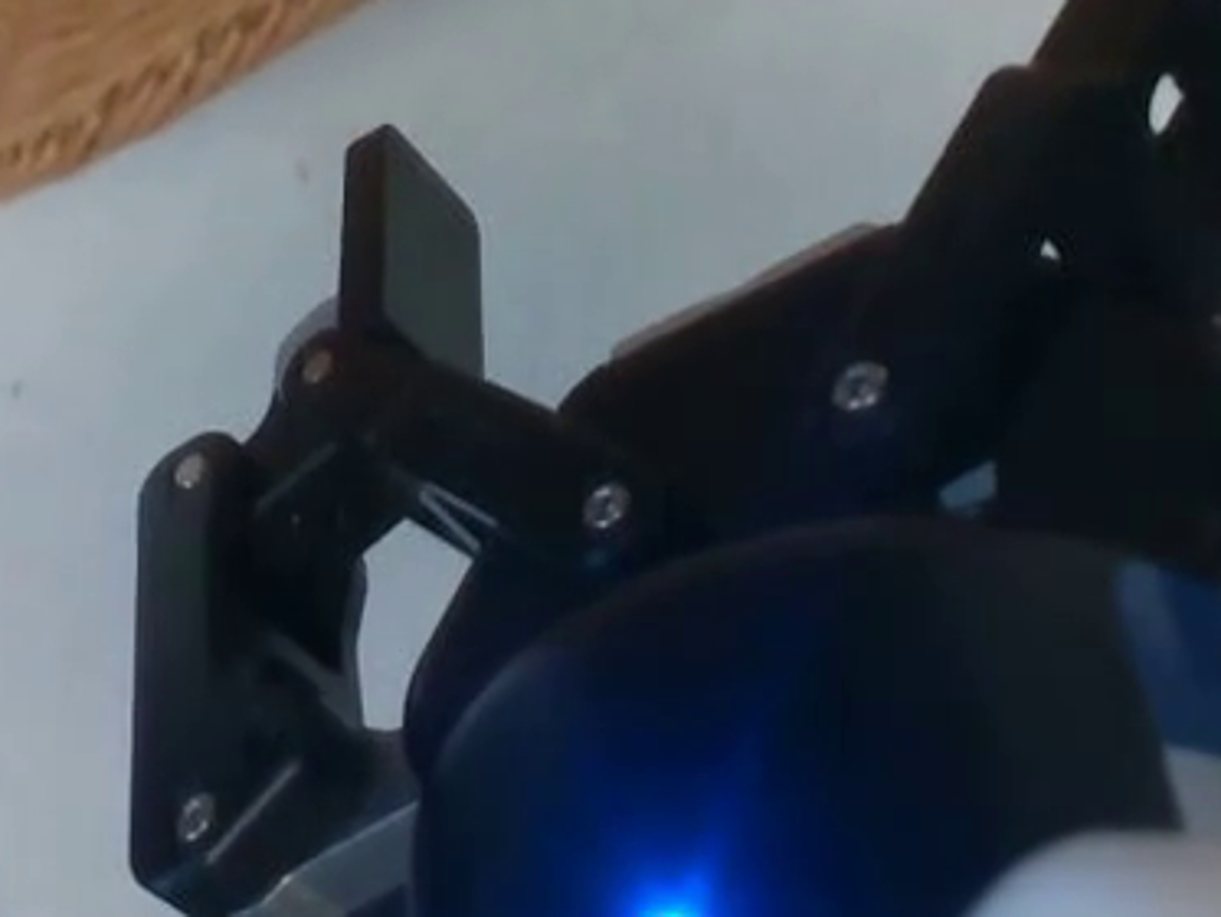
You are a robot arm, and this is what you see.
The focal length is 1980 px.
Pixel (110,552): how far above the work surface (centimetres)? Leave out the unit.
0.0
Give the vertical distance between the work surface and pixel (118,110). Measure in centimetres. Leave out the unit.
6.2
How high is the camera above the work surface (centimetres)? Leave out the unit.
37.5
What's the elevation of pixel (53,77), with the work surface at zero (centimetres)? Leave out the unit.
5.0
